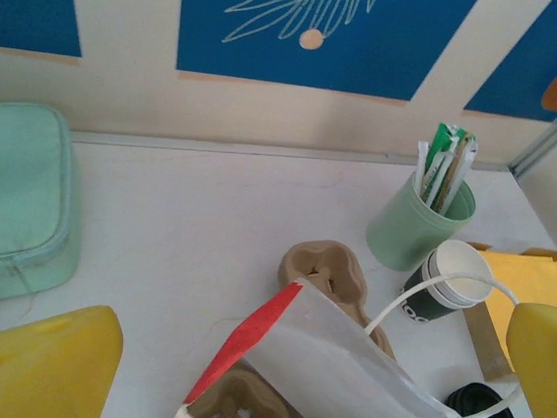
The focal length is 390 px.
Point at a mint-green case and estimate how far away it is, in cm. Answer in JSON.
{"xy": [26, 196], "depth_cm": 42.9}
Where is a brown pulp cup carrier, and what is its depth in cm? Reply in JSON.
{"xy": [326, 268], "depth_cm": 54.9}
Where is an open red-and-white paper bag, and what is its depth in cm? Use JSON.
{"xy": [326, 364], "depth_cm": 33.9}
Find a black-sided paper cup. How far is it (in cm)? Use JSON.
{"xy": [447, 288], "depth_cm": 49.1}
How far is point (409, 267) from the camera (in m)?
0.63
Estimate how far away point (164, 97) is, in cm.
61.2
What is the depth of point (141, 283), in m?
0.50
